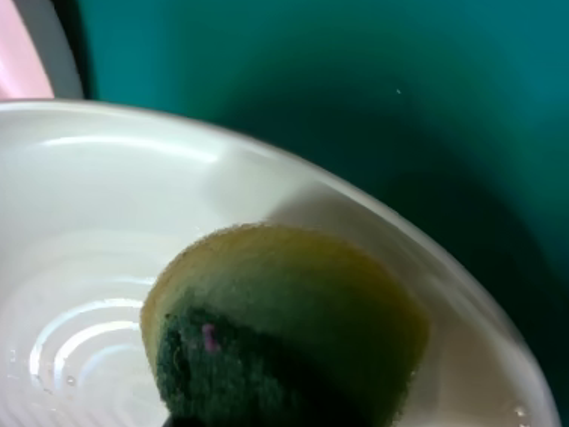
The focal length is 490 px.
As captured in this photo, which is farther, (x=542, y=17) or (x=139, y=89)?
(x=139, y=89)

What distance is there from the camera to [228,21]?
150 millimetres

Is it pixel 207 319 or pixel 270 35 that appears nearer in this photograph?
pixel 207 319

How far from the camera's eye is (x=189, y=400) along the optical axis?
0.07 metres

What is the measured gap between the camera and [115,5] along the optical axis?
20.1 cm

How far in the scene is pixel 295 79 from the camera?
0.14 metres

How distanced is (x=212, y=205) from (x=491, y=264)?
2.60 inches

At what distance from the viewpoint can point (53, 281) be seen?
0.11m

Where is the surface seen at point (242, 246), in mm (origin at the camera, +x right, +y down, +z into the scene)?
(-6, 5, 73)

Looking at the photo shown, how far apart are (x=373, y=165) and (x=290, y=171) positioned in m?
0.06

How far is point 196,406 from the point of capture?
64 millimetres

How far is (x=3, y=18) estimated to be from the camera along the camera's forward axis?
289 mm

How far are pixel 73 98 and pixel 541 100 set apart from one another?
8.97 inches

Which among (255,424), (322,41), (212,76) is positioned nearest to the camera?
(255,424)

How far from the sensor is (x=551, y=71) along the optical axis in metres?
0.09

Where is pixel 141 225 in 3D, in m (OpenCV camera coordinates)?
(-0.028, 0.002, 0.094)

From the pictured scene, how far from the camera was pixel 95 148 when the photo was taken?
3.30 inches

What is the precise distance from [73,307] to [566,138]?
4.35 inches

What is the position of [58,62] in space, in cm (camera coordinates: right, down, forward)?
(-11.0, -7.3, 22.7)

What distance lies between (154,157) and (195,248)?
1.7 centimetres

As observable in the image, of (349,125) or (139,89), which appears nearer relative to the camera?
(349,125)

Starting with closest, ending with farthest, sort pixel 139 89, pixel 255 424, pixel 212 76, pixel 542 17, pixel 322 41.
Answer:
pixel 255 424 → pixel 542 17 → pixel 322 41 → pixel 212 76 → pixel 139 89

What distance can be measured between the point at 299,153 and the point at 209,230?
6.6 centimetres
